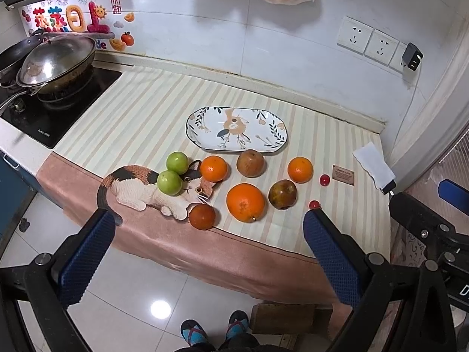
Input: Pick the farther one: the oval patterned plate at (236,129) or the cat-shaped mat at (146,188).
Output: the oval patterned plate
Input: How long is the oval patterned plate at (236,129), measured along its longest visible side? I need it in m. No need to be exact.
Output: 0.29m
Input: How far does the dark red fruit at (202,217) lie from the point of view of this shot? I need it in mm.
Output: 441mm
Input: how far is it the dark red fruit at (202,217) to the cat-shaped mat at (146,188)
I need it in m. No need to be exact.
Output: 0.16m
